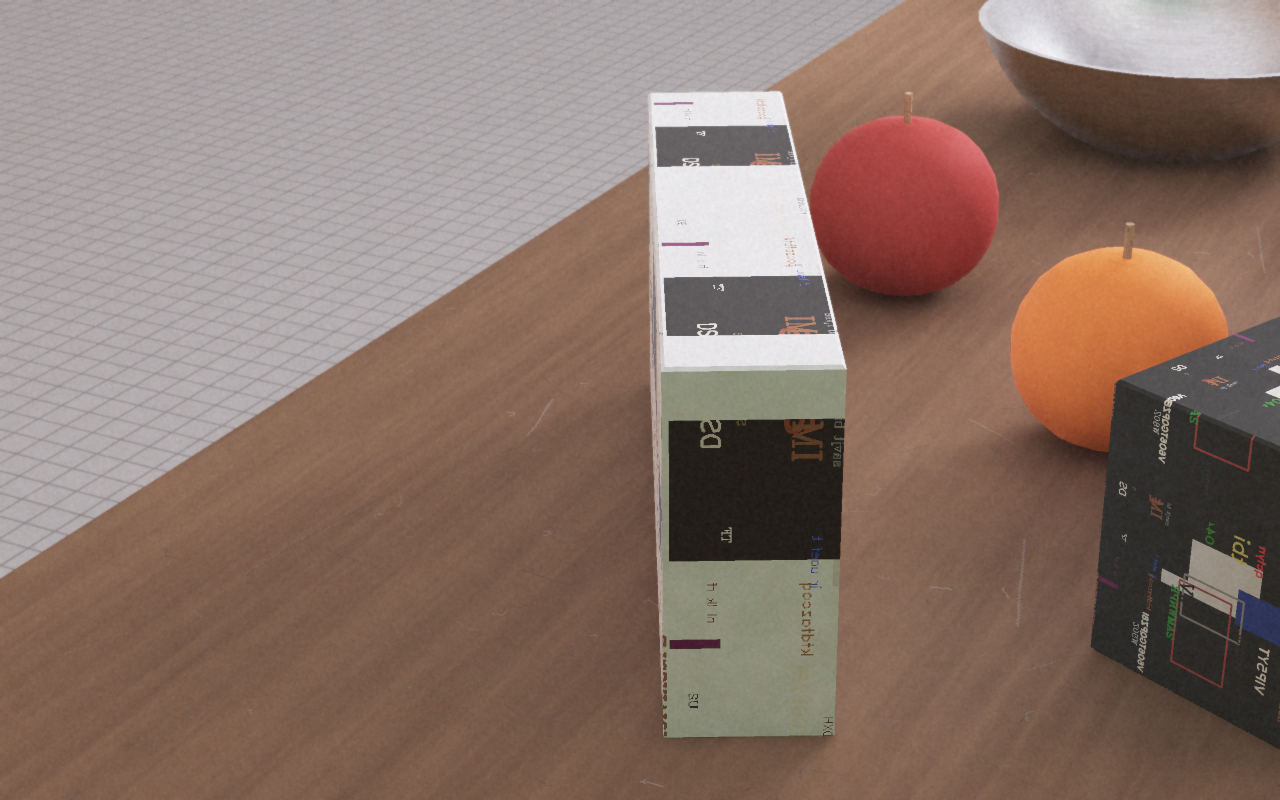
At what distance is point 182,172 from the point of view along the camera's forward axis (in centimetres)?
280.8

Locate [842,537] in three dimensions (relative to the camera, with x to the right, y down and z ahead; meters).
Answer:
(0.054, 0.037, 0.585)

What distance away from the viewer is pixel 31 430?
2118mm

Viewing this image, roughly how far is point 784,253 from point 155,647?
0.18m

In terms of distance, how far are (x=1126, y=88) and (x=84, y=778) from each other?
0.49m

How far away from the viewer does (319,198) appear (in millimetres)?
2713

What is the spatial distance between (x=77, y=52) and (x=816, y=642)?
3.03 m

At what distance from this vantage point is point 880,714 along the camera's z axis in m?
0.51

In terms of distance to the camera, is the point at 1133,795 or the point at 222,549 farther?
the point at 222,549

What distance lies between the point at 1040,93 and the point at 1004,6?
3.01 inches

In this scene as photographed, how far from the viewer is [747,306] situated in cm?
48.9

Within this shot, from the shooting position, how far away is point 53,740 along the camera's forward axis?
1.645ft

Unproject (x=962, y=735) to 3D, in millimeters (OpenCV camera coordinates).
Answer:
(74, 77, 500)

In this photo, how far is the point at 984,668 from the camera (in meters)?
0.53

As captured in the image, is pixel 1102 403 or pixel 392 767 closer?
pixel 392 767

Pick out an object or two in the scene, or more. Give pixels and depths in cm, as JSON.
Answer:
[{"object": "bowl", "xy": [1146, 45], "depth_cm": 94.0}]

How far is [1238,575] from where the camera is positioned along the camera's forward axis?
1.600 ft

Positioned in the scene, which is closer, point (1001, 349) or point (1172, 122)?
point (1001, 349)
